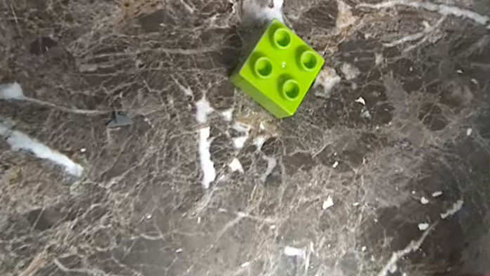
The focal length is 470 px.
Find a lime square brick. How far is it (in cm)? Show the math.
Location: (275, 76)
Edge pixels: (256, 100), (302, 41)
Span in the image = √((302 − 256)² + (100 − 41)²) = 75 px
Actual span ≈ 3.5 cm
Depth = focal length × actual span / span in the image = 470 × 3.5 / 75 = 21.9 cm
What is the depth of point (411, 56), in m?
0.272
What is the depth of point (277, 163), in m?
0.234
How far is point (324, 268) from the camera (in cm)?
23.7
